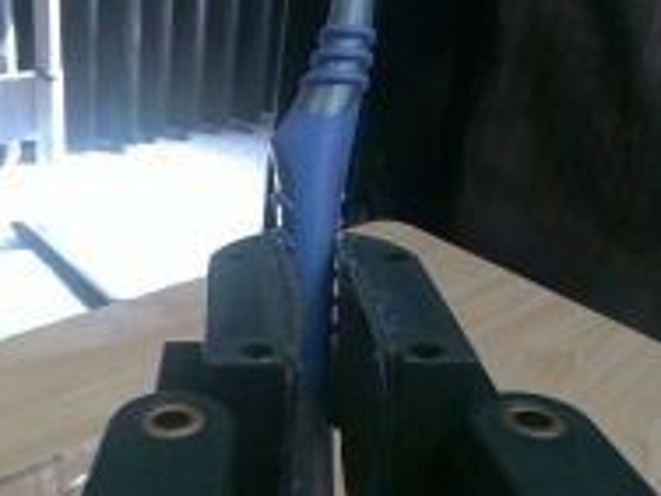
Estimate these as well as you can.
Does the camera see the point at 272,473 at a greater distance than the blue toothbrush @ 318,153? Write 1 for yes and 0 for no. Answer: 0
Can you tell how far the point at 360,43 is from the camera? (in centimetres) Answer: I'd say 11.3cm.
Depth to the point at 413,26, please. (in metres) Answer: The point at 413,26 sits about 1.522m away.
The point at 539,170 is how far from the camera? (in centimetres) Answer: 149.2cm from the camera.
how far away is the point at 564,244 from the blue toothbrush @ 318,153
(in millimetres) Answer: Roughly 1441mm in a straight line.
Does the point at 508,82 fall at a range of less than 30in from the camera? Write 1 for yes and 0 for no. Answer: 0
